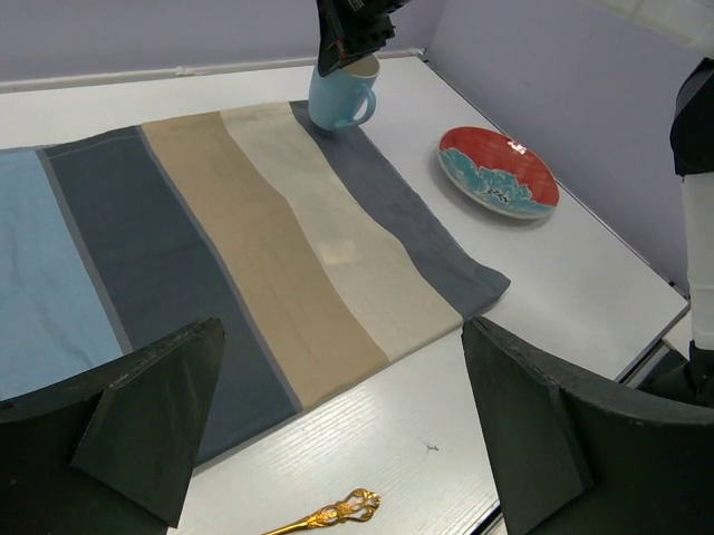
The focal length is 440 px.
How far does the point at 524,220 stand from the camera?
0.68m

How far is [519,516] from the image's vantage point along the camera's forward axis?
10.1 centimetres

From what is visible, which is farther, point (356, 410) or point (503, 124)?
point (503, 124)

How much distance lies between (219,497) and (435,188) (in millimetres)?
498

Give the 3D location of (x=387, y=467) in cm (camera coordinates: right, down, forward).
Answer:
(2.5, 17.8, 39.8)

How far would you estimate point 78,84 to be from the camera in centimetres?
58.2

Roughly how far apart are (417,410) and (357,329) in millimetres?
104

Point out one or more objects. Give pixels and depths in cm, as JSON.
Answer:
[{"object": "red plate", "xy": [499, 169], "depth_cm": 73.8}]

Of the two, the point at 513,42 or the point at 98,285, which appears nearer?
the point at 98,285

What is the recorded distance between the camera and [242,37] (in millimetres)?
705

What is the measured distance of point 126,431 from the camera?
0.292ft

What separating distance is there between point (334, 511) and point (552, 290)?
41.7cm

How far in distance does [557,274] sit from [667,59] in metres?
0.37

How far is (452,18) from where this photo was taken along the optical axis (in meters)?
0.90

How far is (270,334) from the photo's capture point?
1.423 feet

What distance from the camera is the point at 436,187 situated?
2.186 feet

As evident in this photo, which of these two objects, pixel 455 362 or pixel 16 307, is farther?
pixel 455 362

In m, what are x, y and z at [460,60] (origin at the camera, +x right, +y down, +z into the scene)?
(0.212, -0.452, 0.920)
